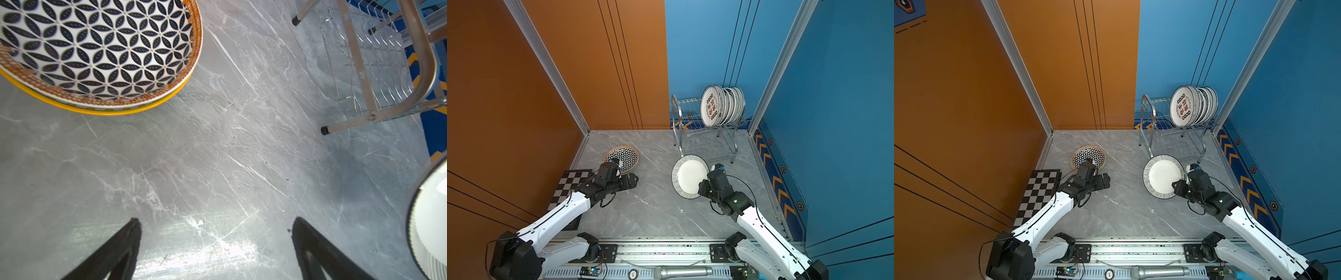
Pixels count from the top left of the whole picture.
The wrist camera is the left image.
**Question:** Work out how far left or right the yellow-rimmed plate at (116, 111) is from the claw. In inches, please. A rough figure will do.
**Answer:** For the fingers to line up with the yellow-rimmed plate at (116, 111), the hand should shift 4 inches left.

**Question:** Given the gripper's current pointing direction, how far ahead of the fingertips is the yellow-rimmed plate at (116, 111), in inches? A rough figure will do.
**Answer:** To be level with the yellow-rimmed plate at (116, 111), the gripper must still advance 4 inches.

